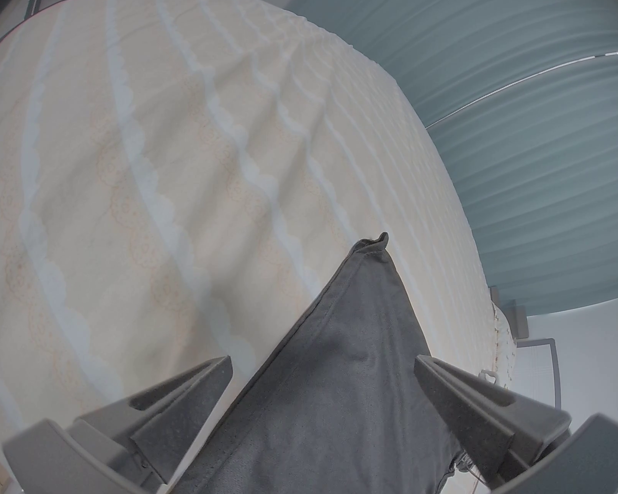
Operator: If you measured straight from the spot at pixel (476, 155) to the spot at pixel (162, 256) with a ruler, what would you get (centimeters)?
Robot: approx 152.3 cm
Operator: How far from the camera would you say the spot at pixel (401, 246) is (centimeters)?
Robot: I'd say 27.4 cm.
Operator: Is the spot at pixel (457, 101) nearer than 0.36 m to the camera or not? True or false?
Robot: false
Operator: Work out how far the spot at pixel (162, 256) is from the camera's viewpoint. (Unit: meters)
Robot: The spot at pixel (162, 256) sits about 0.100 m away.
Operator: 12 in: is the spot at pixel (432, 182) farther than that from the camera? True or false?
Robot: true
